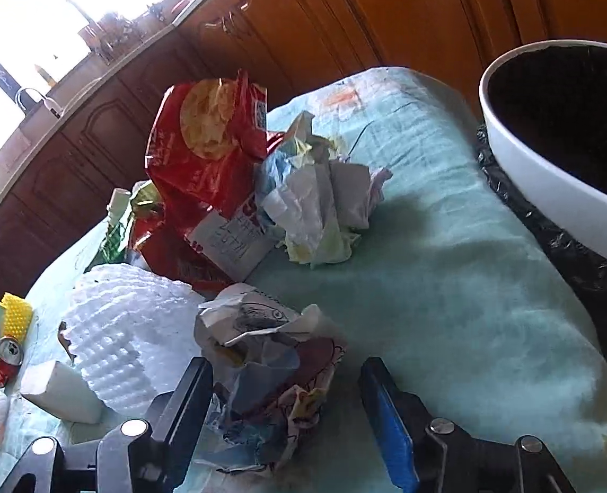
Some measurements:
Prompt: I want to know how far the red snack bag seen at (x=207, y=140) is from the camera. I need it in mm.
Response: 160 millimetres.

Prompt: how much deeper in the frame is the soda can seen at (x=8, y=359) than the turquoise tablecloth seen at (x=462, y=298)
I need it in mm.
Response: 224 millimetres.

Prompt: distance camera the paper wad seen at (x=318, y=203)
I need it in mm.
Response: 127 millimetres.

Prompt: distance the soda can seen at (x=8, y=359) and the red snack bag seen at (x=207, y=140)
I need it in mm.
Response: 508 millimetres.

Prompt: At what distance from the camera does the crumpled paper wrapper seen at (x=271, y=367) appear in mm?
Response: 101 millimetres.

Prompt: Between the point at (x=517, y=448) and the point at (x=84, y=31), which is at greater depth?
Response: The point at (x=84, y=31).

